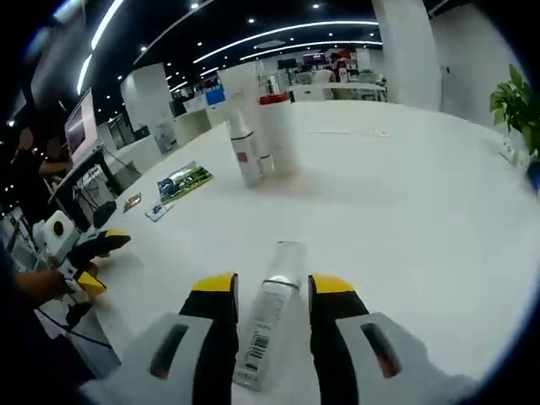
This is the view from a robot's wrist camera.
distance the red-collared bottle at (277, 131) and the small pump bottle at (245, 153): 2.2 in
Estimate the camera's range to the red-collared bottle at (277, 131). 9.6 in
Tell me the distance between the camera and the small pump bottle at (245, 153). 9.7 in
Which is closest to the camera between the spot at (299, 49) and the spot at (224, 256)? the spot at (224, 256)
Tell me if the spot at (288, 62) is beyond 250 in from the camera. no
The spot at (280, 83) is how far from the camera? 8.3 in
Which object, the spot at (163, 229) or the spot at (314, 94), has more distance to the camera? the spot at (314, 94)
